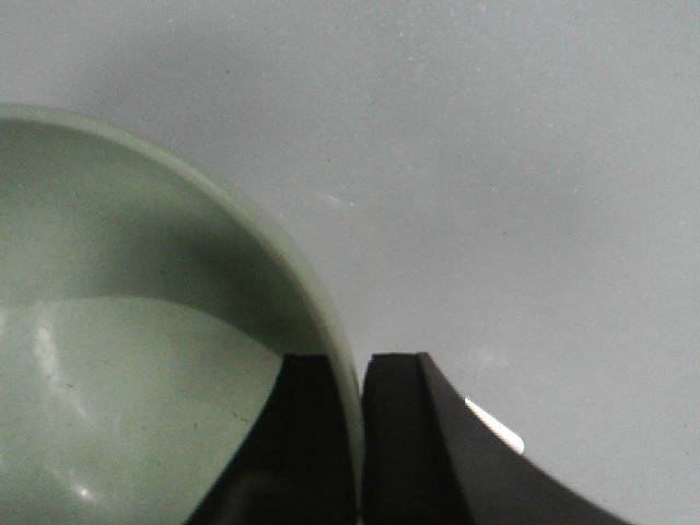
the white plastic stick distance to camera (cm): 20.0
